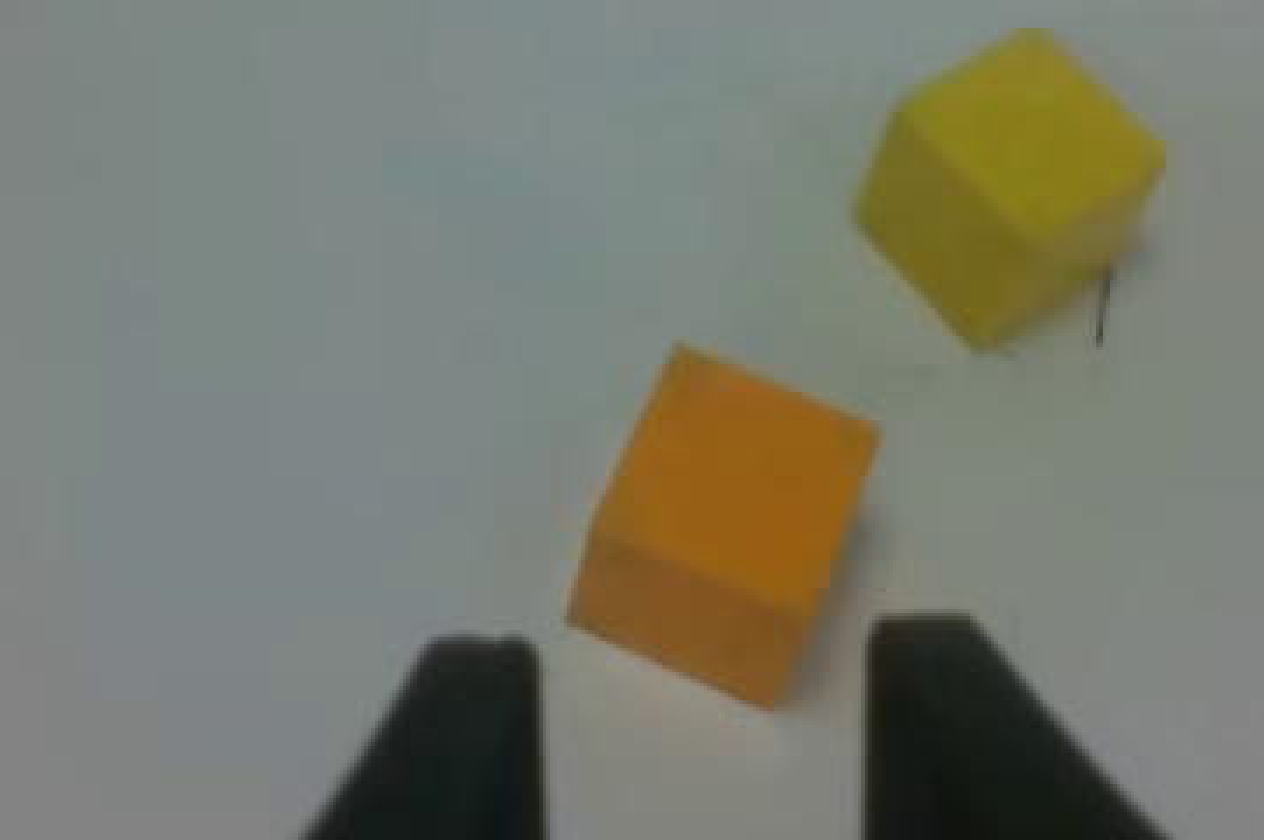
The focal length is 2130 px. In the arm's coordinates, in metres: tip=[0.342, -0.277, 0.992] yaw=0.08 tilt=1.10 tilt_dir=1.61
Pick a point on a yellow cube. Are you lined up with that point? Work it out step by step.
Yellow cube: at (1010, 187)
Spot straight below the gripper: below the picture
Gap right in the picture ≈ 0.100 m
Gap up in the picture ≈ 0.210 m
Picture right, in the arm's axes = (cos(yaw), sin(yaw)) = (cos(0.08), sin(0.08)) = (0.997, 0.080)
Picture up, in the arm's axes = (-sin(yaw), cos(yaw)) = (-0.080, 0.997)
Move = gap right × picture right + gap up × picture up = 0.100 × (0.997, 0.080) + 0.210 × (-0.080, 0.997) = (0.083, 0.217) m
New position = tip + move = (0.342, -0.277) + (0.083, 0.217) = (0.425, -0.060) m
Length of the move = √(0.083² + 0.217²) = 0.232 m
Lined up (within 0.02 m)? 0.232 ≥ 0.02, so no
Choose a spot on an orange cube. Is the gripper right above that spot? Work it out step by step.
Orange cube: at (730, 523)
Spot straight below the gripper: below the picture
Gap right in the picture ≈ 0.043 m
Gap up in the picture ≈ 0.135 m
Picture right, in the arm's axes = (cos(yaw), sin(yaw)) = (cos(0.08), sin(0.08)) = (0.997, 0.080)
Picture up, in the arm's axes = (-sin(yaw), cos(yaw)) = (-0.080, 0.997)
Move = gap right × picture right + gap up × picture up = 0.043 × (0.997, 0.080) + 0.135 × (-0.080, 0.997) = (0.032, 0.138) m
New position = tip + move = (0.342, -0.277) + (0.032, 0.138) = (0.374, -0.139) m
Length of the move = √(0.032² + 0.138²) = 0.142 m
Lined up (within 0.02 m)? 0.142 ≥ 0.02, so no
